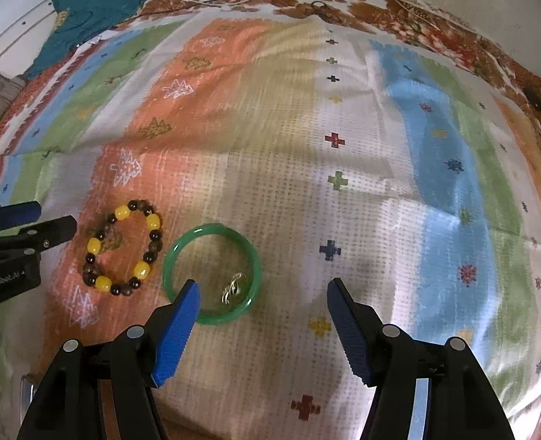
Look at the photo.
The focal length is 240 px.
Report the depth value at the point at (290,395). Use centimeters. Reply in plain English.
That's 13.0 cm.
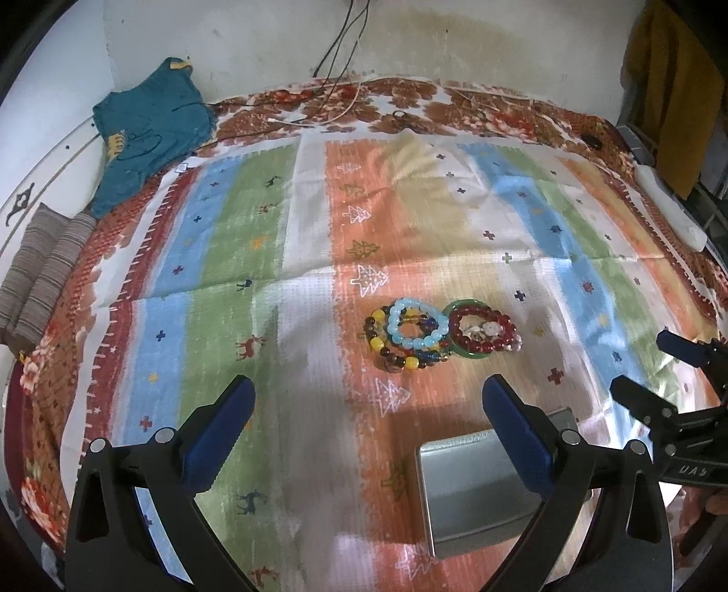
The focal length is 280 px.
Report the depth value at the point at (267,349). Use centimeters. Reply in plain English.
That's 27.7 cm.
